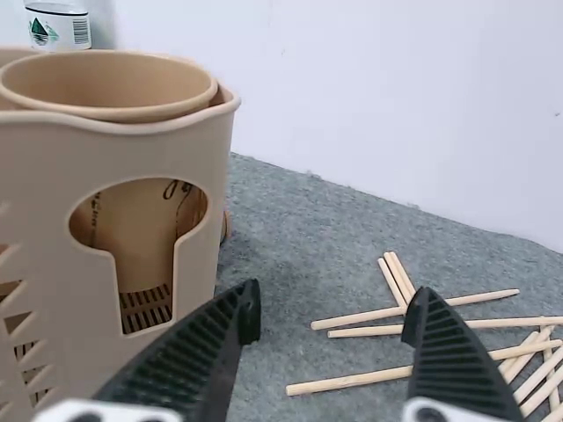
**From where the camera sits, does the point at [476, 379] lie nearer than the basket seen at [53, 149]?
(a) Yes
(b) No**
(a) Yes

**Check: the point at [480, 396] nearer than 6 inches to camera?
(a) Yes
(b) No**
(a) Yes

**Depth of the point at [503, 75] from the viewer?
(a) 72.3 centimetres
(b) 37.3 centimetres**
(b) 37.3 centimetres

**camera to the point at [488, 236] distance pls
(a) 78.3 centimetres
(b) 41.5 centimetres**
(b) 41.5 centimetres

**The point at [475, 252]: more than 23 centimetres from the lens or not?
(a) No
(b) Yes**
(b) Yes

